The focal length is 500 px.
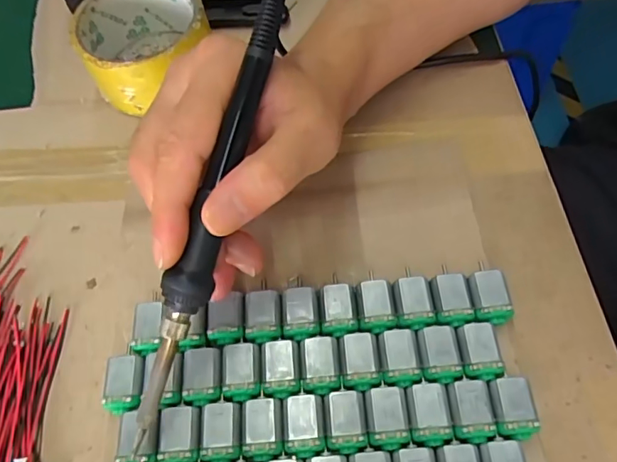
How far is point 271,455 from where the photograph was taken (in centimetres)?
22.6

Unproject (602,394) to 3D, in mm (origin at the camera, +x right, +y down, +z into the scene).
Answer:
(142, 79, 241)

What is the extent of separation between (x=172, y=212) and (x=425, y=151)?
0.564 ft

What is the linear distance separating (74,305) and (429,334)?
19.4 centimetres

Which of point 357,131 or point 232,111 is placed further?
point 357,131

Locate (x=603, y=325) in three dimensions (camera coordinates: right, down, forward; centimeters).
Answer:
(15.1, 4.8, 25.5)

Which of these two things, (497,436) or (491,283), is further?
(491,283)

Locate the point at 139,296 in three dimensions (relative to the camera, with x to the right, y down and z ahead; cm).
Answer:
(-9.4, 3.6, 28.0)

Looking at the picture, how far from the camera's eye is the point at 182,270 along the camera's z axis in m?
0.212

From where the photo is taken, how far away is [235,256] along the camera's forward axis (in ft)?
0.802

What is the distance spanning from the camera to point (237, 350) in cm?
24.8

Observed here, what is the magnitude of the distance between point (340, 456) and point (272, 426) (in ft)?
0.110

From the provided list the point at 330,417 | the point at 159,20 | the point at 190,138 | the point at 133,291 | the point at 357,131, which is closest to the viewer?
the point at 190,138

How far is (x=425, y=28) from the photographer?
0.304 m

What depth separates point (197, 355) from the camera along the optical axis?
24.9cm

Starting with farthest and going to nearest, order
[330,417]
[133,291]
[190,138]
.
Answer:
1. [133,291]
2. [330,417]
3. [190,138]

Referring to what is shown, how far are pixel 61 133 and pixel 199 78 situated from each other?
0.171 metres

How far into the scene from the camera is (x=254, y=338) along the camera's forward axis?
0.836ft

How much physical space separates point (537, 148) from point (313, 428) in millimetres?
214

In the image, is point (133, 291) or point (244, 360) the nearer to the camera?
point (244, 360)

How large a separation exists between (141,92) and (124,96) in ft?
0.043

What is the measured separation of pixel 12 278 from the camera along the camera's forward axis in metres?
0.292

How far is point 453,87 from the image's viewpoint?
0.341m
